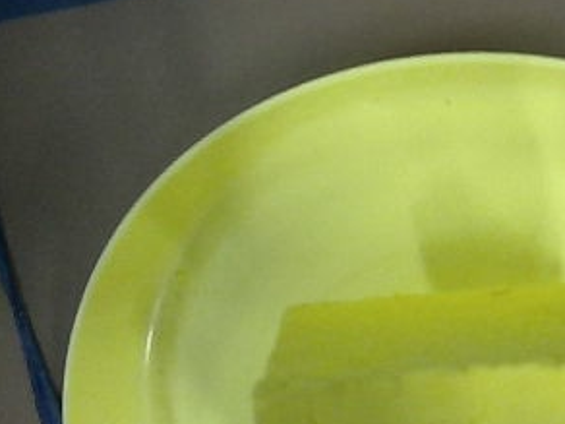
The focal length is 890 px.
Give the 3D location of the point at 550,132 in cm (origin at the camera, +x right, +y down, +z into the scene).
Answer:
(5.2, -1.5, 16.8)

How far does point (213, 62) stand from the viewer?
201mm

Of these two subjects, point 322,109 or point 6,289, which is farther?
point 6,289

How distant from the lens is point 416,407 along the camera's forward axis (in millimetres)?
117

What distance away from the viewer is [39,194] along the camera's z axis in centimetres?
22.5

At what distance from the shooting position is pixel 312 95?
0.17 metres

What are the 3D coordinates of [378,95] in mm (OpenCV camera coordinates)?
(19, -23, 173)

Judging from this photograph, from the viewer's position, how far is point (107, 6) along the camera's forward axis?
0.659ft

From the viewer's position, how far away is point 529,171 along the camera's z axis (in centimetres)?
17.3

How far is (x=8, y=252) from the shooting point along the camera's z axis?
23.0 centimetres

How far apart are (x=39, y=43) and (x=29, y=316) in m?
0.07

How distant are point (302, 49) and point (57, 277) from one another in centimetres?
8.7

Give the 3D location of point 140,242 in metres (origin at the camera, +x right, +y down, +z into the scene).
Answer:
(-0.029, 0.006, 0.194)

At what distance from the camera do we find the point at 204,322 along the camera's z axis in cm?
20.6

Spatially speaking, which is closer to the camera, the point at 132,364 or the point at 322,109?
the point at 322,109

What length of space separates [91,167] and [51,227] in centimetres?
2.0

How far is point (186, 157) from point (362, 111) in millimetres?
36

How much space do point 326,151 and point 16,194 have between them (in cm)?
8.5

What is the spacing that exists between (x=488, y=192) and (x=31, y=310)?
0.399 feet

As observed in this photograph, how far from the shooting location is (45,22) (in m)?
0.21
